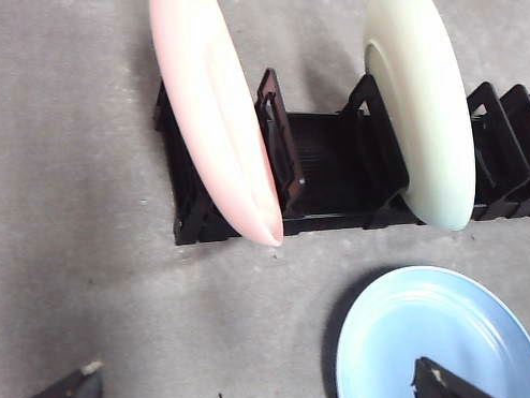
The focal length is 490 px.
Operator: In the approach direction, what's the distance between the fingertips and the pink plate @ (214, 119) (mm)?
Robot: 148
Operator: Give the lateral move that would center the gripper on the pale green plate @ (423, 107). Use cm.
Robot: right: 10
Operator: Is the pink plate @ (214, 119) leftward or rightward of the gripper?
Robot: left
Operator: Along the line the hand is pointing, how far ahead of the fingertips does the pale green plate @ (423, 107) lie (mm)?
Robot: 216
